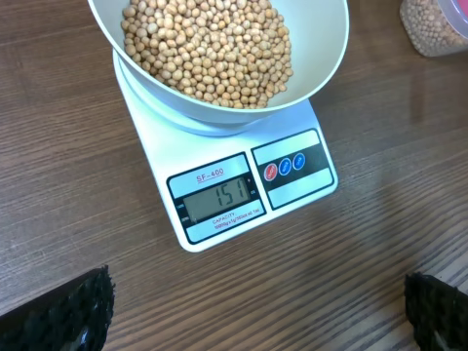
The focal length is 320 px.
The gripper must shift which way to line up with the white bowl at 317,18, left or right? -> Confirmed: right.
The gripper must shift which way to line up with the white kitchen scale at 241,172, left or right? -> Confirmed: left.
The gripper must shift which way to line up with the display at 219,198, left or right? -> Confirmed: left.
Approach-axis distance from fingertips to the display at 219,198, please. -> 15.1 cm.
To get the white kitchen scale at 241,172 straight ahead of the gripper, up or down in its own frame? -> Go down.
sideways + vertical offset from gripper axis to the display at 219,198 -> It's 3.8 cm left and 5.6 cm down.
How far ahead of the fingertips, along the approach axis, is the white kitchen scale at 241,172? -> 16.7 cm in the pointing direction.
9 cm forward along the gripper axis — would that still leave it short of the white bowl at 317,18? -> Yes
